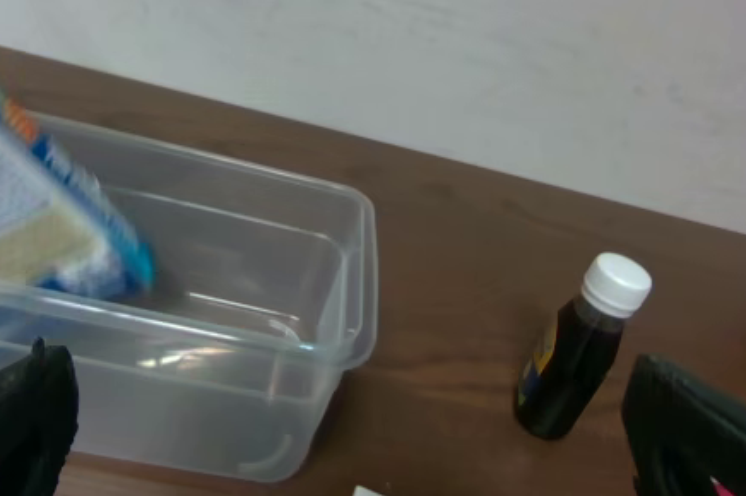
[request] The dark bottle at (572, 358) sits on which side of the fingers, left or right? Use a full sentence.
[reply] To line up with the dark bottle at (572, 358), the gripper must shift right.
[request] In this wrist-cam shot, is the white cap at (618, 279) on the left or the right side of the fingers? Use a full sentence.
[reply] The lateral correction needed for the white cap at (618, 279) is to the right.
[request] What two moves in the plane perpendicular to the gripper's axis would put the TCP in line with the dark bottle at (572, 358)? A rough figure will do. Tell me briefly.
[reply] You'd move 12 centimetres right and 13 centimetres down.
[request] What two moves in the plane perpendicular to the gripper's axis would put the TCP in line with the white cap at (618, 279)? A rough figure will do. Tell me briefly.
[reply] Go 13 centimetres right and 8 centimetres down.
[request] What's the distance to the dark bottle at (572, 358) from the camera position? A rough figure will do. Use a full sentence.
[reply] The picture puts the dark bottle at (572, 358) at a depth of 29 centimetres.
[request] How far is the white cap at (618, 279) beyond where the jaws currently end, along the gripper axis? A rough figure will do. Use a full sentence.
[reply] In the gripper's forward direction, the gap from the tips to the white cap at (618, 279) measures 16 centimetres.
